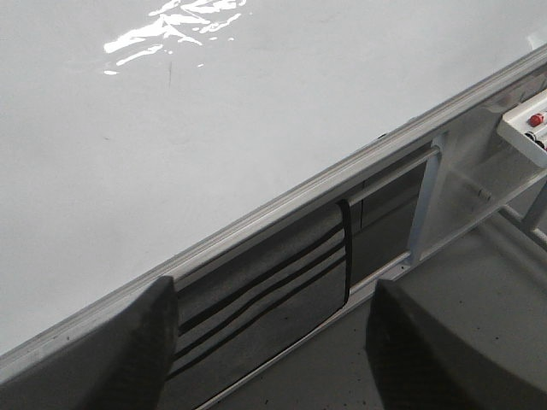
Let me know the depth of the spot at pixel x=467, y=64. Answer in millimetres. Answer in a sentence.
The distance from the camera to the spot at pixel x=467, y=64 is 391 mm.
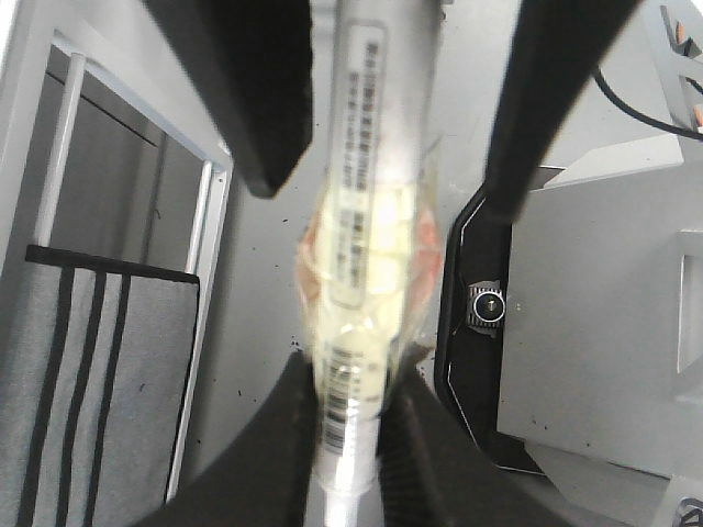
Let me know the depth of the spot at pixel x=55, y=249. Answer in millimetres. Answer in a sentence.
The distance from the camera to the spot at pixel x=55, y=249 is 373 mm.
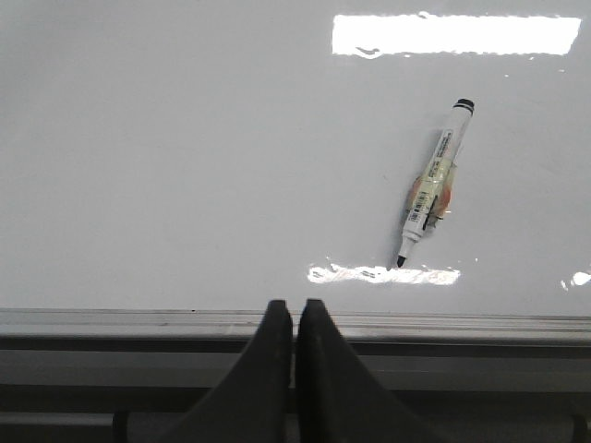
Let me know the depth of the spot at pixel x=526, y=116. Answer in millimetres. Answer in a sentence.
The distance from the camera to the spot at pixel x=526, y=116 is 371 mm.
